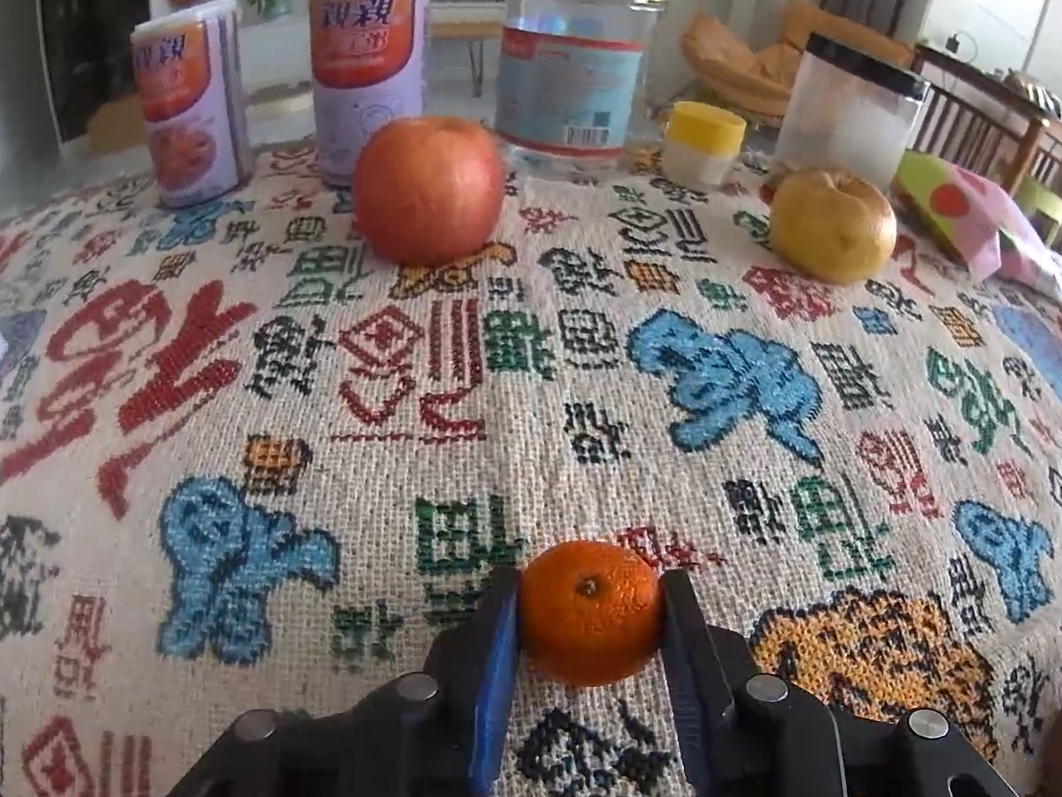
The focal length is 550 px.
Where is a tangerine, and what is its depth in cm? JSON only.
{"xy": [590, 612], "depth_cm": 10.4}
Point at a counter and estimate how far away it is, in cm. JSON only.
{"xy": [504, 409], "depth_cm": 16.4}
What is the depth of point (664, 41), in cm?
205.2
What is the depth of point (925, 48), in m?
1.374
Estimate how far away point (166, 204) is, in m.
0.226
